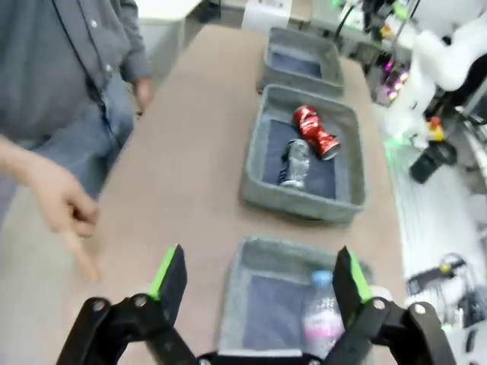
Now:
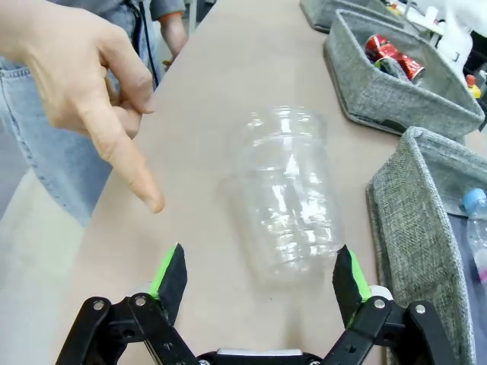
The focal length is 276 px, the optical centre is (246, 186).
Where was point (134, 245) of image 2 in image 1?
[92, 281]
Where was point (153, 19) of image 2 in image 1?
[125, 81]
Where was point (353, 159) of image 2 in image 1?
[230, 237]
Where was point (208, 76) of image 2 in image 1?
[149, 159]
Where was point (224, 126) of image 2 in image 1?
[149, 208]
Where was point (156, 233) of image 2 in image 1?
[103, 276]
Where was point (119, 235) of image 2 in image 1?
[85, 275]
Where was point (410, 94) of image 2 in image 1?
[281, 193]
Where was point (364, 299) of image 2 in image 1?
on the gripper
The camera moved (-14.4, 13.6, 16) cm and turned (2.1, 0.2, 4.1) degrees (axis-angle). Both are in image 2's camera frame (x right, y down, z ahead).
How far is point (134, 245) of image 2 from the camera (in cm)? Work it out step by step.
In image 1: (92, 281)
Lens distortion: too large to triangulate
Depth: about 20.8 cm
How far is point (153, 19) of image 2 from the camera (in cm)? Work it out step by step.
In image 1: (125, 81)
Lens distortion: too large to triangulate
Depth: about 51.0 cm
